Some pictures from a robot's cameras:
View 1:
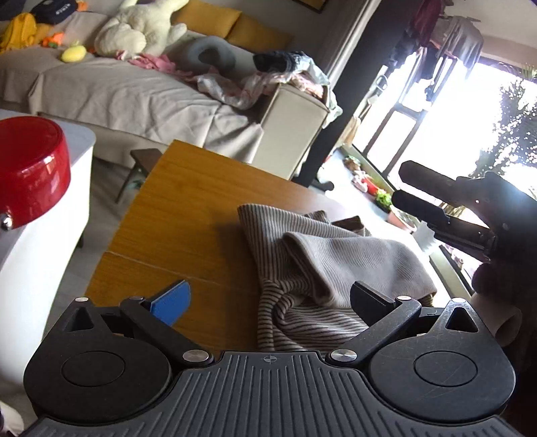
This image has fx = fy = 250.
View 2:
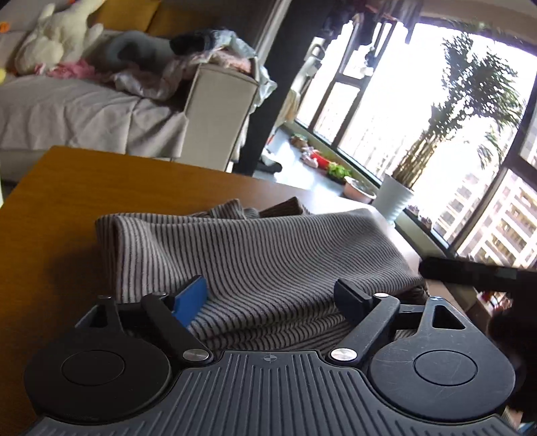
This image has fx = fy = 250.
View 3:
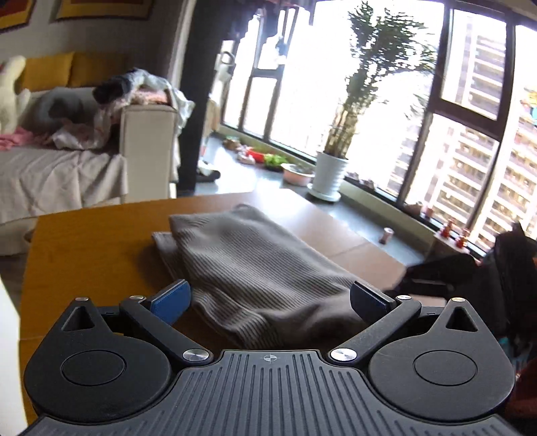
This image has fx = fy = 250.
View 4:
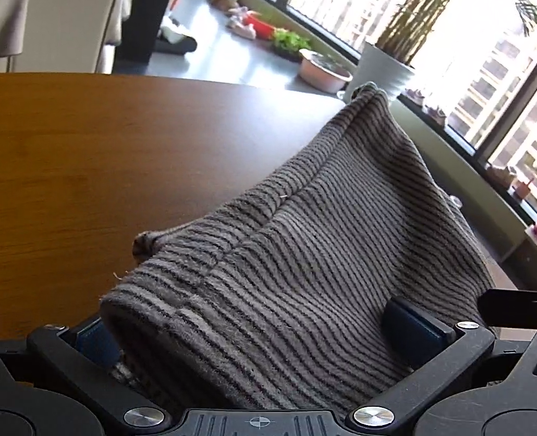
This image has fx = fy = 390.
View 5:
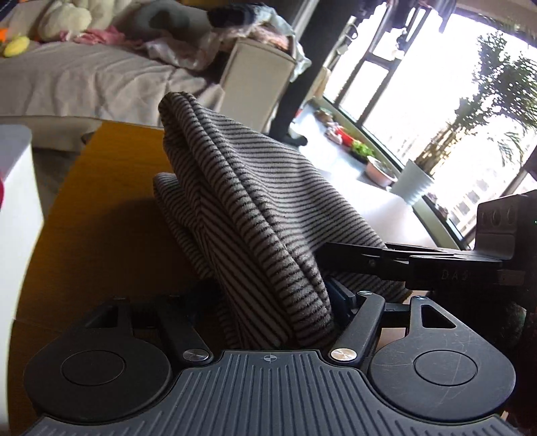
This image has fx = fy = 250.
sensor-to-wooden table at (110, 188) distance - 19cm
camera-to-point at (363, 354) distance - 6cm
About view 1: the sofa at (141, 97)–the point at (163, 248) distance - 88cm
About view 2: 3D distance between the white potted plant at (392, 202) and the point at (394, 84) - 147cm
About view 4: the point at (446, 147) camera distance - 189cm
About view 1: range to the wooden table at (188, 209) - 27cm
